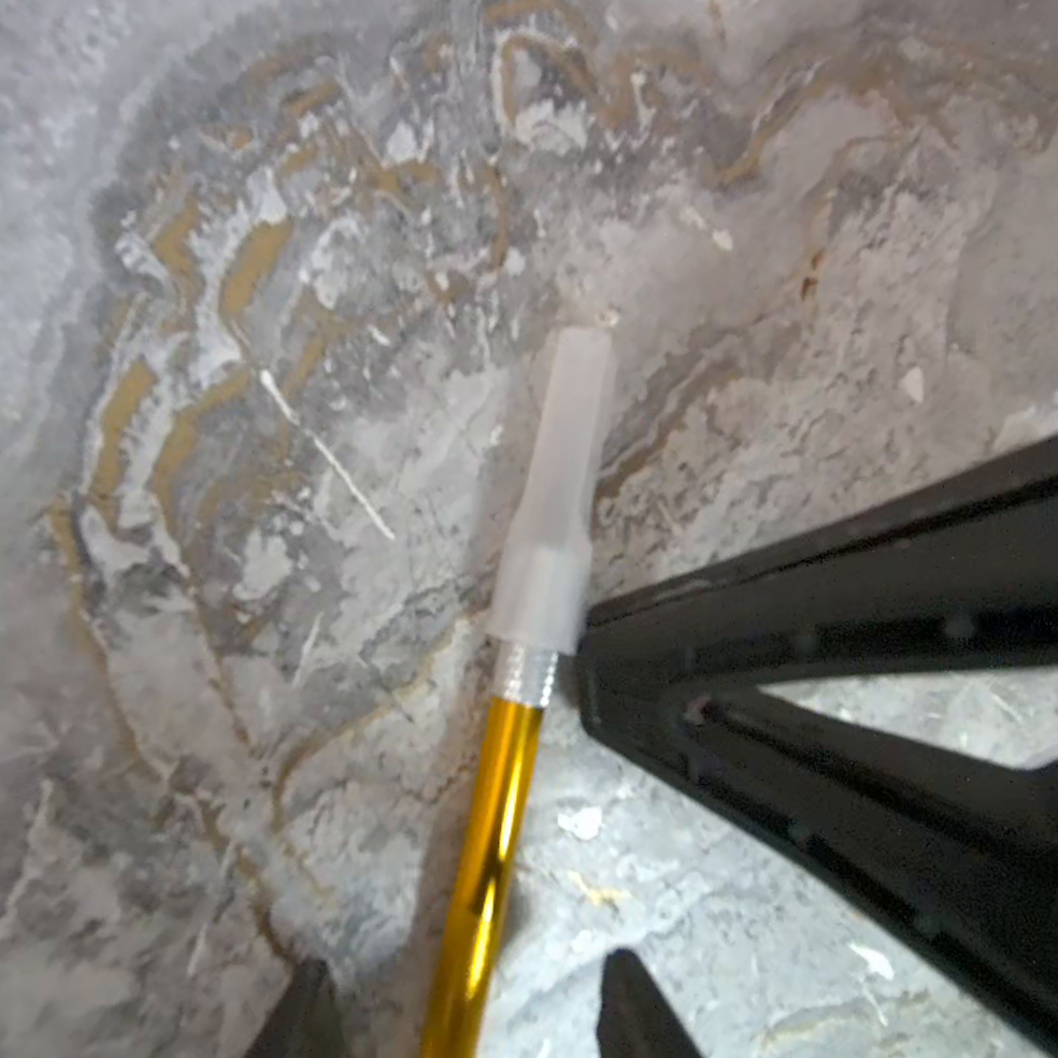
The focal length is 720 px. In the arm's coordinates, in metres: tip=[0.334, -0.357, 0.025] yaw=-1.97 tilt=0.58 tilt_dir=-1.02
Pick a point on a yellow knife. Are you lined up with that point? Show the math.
Yellow knife: pixel (471, 898)
Where the gripper would land: (460, 968)
Gap right in the image ≈ 0.002 m
Gap up in the image ≈ 0.008 m
Image right, in the arm's axes = (cos(yaw), sin(yaw)) = (cos(-1.97), sin(-1.97)) = (-0.389, -0.921)
Image up, in the arm's axes = (-sin(yaw), cos(yaw)) = (0.921, -0.389)
Move = gap right × image right + gap up × image up = 0.002 × (-0.389, -0.921) + 0.008 × (0.921, -0.389) = (0.007, -0.005) m
New position = tip + move = (0.334, -0.357) + (0.007, -0.005) = (0.341, -0.362) m
Length of the move = √(0.007² + (-0.005)²) = 0.009 m
Lined up (within 0.02 m)? 0.009 < 0.02, so yes
